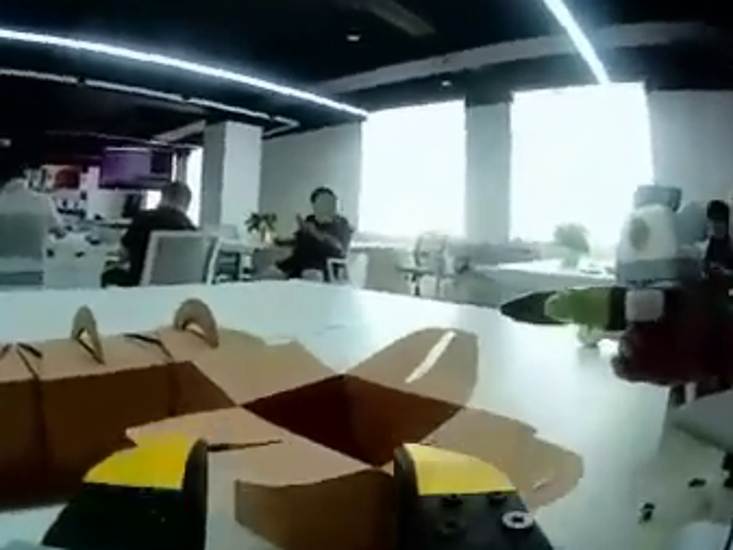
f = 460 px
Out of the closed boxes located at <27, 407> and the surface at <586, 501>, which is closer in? The closed boxes located at <27, 407>
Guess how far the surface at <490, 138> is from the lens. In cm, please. Roughly 479.1 cm
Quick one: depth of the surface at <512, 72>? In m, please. Roughly 4.455 m
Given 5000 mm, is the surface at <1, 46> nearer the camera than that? Yes
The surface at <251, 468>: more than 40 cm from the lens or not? No
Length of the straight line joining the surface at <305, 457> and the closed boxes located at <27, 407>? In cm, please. Roughly 18.0 cm
